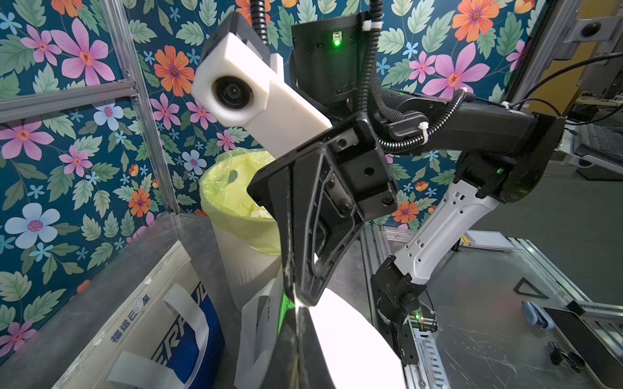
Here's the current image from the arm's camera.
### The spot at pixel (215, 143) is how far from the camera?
Maybe 71.0 cm.

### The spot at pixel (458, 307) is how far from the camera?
Maybe 56.0 cm.

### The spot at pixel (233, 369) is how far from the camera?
Maybe 42.7 cm.

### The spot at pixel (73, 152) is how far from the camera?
Maybe 51.5 cm.

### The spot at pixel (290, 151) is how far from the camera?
Maybe 16.8 cm.

